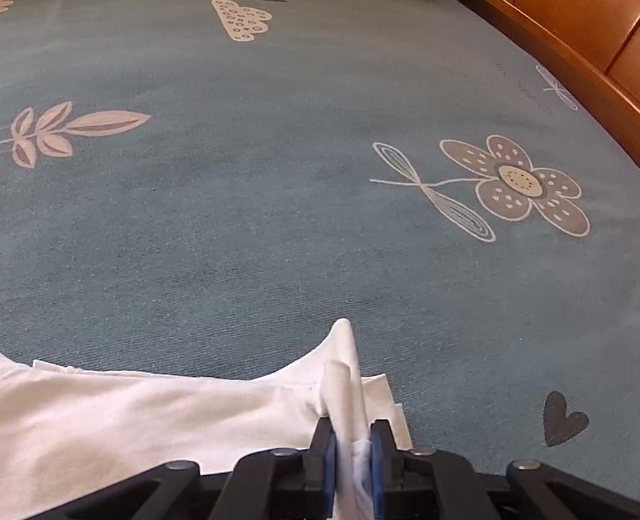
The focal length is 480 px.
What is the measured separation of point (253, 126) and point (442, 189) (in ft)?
0.54

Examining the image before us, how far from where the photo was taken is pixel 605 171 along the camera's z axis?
1.693 feet

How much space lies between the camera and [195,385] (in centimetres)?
20.7

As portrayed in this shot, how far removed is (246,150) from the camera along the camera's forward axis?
0.35 meters

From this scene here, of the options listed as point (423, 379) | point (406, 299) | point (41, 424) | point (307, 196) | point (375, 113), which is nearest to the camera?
point (41, 424)

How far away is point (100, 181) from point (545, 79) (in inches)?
26.92

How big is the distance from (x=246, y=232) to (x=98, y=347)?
0.387 feet

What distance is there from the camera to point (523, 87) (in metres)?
0.62

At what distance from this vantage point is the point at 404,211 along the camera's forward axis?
0.35m

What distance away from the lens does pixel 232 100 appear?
395mm

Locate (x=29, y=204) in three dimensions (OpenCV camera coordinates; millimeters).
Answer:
(-192, -42, 272)

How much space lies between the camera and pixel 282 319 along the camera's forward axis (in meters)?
0.26

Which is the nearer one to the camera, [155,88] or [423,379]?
[423,379]

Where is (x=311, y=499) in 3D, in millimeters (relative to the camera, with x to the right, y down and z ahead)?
(-3, 54, 98)

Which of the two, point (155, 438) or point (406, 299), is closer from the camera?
point (155, 438)

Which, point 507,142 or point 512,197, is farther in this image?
point 507,142

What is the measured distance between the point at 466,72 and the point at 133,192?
0.47m

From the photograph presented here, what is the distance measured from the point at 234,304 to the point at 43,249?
0.407ft

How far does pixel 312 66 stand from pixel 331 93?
55 millimetres

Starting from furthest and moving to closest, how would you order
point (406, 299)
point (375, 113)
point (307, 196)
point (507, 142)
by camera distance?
point (507, 142) > point (375, 113) > point (307, 196) > point (406, 299)

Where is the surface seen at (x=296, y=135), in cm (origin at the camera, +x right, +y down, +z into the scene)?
(-2.0, -10.2, 38.1)

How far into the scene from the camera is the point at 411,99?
0.48m

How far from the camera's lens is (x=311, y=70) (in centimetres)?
46.5
